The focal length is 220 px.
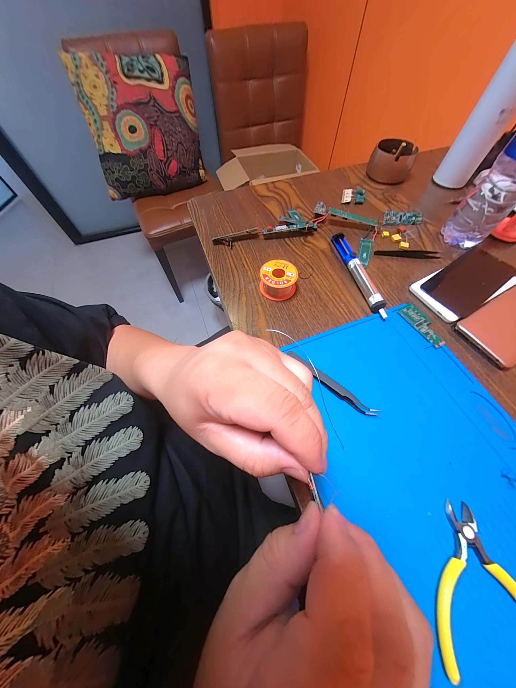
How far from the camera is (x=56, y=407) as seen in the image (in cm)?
20.7

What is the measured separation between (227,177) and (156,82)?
0.360 m

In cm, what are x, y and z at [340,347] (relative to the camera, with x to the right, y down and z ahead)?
(11.0, 0.4, 29.8)

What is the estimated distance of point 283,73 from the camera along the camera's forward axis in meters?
0.950

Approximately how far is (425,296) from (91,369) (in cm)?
44.1

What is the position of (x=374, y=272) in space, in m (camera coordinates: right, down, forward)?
(0.187, -0.114, 0.355)

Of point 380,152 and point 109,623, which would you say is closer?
point 109,623

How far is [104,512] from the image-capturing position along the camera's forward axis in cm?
21.5

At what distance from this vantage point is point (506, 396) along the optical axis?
0.260m

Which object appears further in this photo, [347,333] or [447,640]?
[347,333]

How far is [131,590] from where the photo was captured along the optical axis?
0.191 m

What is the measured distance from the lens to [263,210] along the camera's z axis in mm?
437

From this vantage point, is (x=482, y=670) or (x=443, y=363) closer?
(x=482, y=670)

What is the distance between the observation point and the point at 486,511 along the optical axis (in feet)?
0.674

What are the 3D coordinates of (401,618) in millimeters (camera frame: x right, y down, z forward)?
(56, 108, 87)

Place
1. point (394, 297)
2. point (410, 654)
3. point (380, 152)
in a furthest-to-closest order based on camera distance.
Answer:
point (380, 152) → point (394, 297) → point (410, 654)

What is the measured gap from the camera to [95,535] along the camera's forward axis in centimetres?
19.7

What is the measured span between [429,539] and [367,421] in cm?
10.5

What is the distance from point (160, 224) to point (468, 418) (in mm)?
1117

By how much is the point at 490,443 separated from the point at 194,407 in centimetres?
30.5

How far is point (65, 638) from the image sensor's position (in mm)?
144

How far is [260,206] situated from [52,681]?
1.906ft

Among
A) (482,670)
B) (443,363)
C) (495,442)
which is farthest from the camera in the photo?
(443,363)
